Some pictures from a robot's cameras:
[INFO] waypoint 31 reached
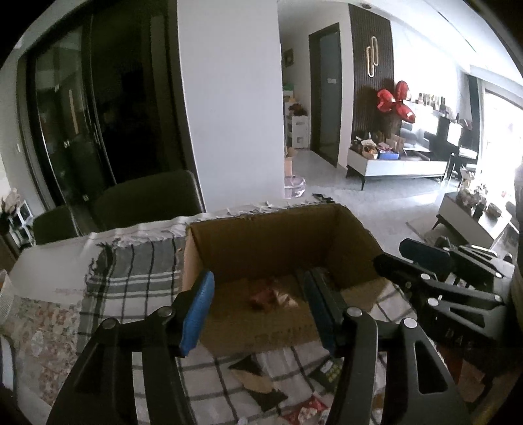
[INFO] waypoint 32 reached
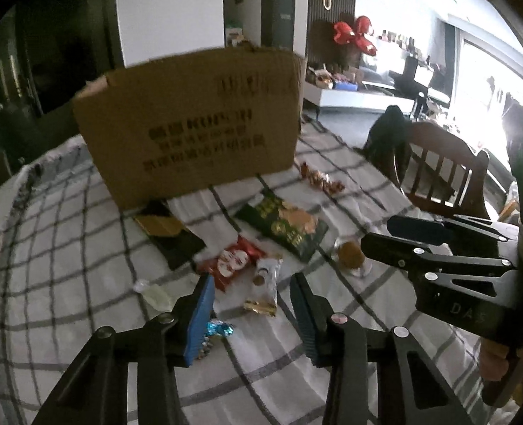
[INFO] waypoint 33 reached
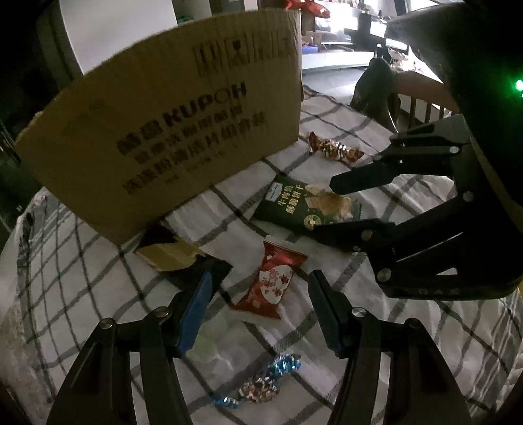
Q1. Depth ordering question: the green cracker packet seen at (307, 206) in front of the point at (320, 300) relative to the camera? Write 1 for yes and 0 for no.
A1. 0

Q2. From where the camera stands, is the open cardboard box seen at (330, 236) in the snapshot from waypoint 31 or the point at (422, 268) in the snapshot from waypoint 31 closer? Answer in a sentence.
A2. Depth-wise, of the open cardboard box seen at (330, 236) in the snapshot from waypoint 31 and the point at (422, 268) in the snapshot from waypoint 31, the nearer is the point at (422, 268) in the snapshot from waypoint 31.

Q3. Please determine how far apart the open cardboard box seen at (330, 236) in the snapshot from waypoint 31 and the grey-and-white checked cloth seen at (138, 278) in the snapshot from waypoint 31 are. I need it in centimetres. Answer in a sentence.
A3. A straight line from the open cardboard box seen at (330, 236) in the snapshot from waypoint 31 to the grey-and-white checked cloth seen at (138, 278) in the snapshot from waypoint 31 would be 40.8 centimetres long.

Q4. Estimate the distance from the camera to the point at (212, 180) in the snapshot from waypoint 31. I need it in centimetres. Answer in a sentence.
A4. Measured from the camera, the point at (212, 180) in the snapshot from waypoint 31 is 131.3 centimetres away.

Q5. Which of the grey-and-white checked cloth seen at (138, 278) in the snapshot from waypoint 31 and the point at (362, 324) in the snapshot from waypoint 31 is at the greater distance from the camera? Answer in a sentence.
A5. Between the grey-and-white checked cloth seen at (138, 278) in the snapshot from waypoint 31 and the point at (362, 324) in the snapshot from waypoint 31, the greater distance from the camera belongs to the grey-and-white checked cloth seen at (138, 278) in the snapshot from waypoint 31.

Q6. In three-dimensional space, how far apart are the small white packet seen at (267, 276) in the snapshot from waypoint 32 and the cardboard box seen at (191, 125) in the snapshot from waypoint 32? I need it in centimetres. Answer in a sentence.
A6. Going straight from the small white packet seen at (267, 276) in the snapshot from waypoint 32 to the cardboard box seen at (191, 125) in the snapshot from waypoint 32 covers 15.3 centimetres.

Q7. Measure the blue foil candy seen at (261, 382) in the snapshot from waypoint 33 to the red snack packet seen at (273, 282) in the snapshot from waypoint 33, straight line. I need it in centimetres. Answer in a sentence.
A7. Taking depth into account, the blue foil candy seen at (261, 382) in the snapshot from waypoint 33 and the red snack packet seen at (273, 282) in the snapshot from waypoint 33 are 6.7 centimetres apart.

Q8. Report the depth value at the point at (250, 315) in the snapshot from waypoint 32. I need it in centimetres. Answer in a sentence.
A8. Along the camera's viewing axis, the point at (250, 315) in the snapshot from waypoint 32 is 15.6 centimetres out.

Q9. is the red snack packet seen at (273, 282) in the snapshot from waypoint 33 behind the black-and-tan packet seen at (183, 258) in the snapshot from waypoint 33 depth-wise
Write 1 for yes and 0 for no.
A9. 0

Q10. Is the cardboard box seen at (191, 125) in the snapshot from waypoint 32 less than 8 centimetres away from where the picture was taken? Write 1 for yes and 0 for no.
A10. 0

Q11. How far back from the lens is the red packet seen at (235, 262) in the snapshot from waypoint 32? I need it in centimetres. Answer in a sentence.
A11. The red packet seen at (235, 262) in the snapshot from waypoint 32 is at a depth of 17.0 centimetres.

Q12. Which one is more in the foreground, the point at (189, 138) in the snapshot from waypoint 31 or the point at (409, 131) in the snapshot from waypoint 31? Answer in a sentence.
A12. Of the point at (189, 138) in the snapshot from waypoint 31 and the point at (409, 131) in the snapshot from waypoint 31, the camera is closer to the point at (189, 138) in the snapshot from waypoint 31.

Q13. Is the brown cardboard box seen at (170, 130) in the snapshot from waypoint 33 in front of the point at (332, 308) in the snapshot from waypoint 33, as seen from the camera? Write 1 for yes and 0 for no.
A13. 0

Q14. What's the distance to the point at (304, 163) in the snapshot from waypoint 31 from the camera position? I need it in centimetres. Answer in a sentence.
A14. From where the picture was taken, the point at (304, 163) in the snapshot from waypoint 31 is about 276.9 centimetres away.

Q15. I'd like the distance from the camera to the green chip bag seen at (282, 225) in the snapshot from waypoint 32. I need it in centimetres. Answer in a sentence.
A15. The camera depth at the green chip bag seen at (282, 225) in the snapshot from waypoint 32 is 20.6 centimetres.

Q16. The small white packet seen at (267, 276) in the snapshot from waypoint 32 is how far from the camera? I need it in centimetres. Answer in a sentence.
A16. As far as I can tell, the small white packet seen at (267, 276) in the snapshot from waypoint 32 is 17.1 centimetres from the camera.

